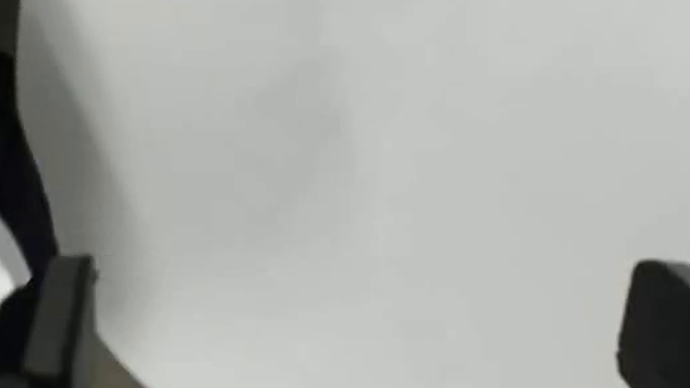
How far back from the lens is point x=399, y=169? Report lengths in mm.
roughly 803 millimetres
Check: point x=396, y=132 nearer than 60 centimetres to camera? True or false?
false
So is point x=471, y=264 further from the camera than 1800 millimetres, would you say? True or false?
false
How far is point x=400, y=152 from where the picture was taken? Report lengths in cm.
roughly 79.5 centimetres
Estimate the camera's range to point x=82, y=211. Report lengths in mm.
roughly 739 millimetres
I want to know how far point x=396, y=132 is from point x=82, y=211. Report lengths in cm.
roughly 25.6 centimetres
